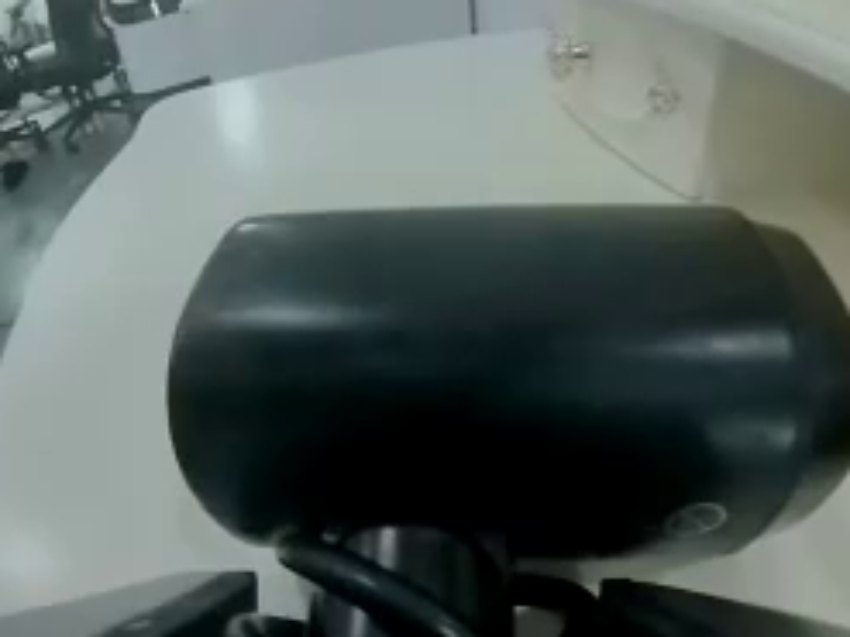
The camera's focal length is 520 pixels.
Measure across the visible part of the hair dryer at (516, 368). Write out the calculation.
Actual size ≈ 5.8 cm
Opposite edges: (516, 208), (516, 559)
Size in pixels = 559 - 208 = 351 px
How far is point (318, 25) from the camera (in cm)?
101.8
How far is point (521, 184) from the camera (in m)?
0.242
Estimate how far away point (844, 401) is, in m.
0.071
